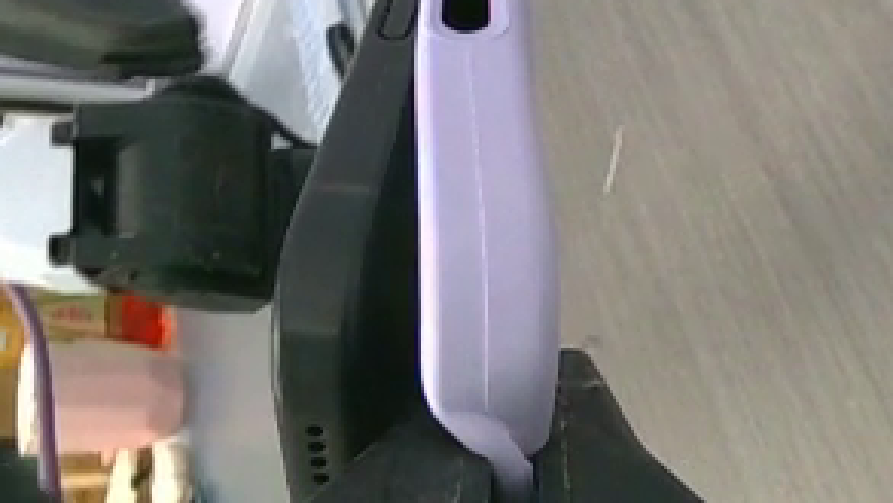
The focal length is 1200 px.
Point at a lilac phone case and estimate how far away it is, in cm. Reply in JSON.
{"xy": [492, 342], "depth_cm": 10.0}
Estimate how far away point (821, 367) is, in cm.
31.8
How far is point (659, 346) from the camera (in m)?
0.384
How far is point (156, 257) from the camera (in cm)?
45.4
